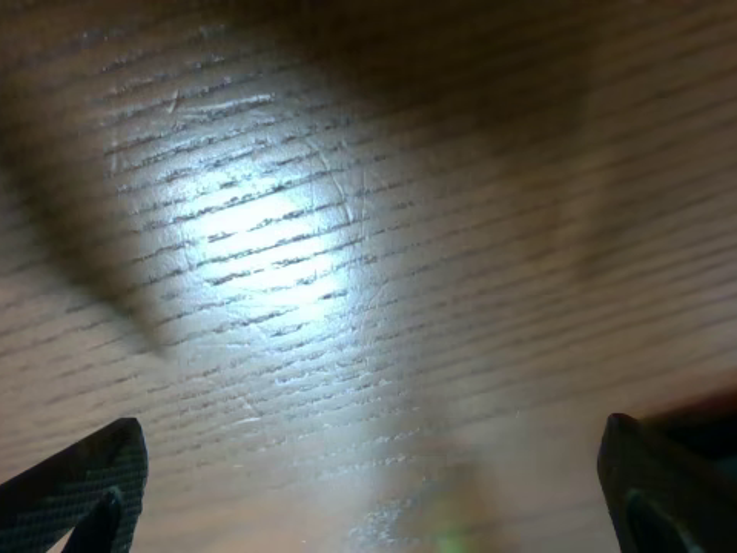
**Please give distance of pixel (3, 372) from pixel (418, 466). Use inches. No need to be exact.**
4 inches

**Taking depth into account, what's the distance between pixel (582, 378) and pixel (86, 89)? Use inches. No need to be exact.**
5 inches

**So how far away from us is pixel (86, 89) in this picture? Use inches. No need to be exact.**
3 inches

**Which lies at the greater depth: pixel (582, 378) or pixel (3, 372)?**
pixel (582, 378)

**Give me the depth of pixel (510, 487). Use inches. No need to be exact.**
6 inches

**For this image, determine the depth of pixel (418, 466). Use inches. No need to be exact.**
6 inches

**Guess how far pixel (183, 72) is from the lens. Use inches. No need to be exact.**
3 inches

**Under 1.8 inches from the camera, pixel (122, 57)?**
nope

